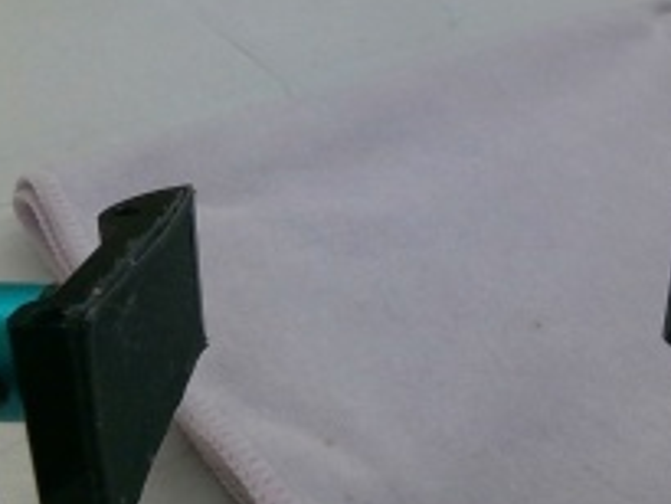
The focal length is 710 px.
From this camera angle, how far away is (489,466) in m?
0.177

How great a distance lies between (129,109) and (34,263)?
8.7 cm

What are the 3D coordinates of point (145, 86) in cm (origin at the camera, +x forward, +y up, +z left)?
(28.5, 6.7, 7.6)

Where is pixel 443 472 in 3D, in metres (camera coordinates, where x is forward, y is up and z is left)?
(0.175, -0.053, -0.026)

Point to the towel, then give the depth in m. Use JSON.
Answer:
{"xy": [522, 234], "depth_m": 0.247}

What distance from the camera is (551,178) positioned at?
0.275m

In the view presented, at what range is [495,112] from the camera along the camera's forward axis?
30.7 centimetres

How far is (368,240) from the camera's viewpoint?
0.233 metres

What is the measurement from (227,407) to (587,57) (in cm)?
28.3

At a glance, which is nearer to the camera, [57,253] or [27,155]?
[57,253]

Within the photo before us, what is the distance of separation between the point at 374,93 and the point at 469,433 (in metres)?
0.168

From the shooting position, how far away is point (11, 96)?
0.267 meters

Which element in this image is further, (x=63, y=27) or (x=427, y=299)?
(x=63, y=27)

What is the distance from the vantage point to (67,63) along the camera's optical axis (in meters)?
0.289

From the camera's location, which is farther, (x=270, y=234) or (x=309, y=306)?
(x=270, y=234)

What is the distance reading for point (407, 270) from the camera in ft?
0.739

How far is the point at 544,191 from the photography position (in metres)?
0.268

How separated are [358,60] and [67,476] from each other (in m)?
0.279
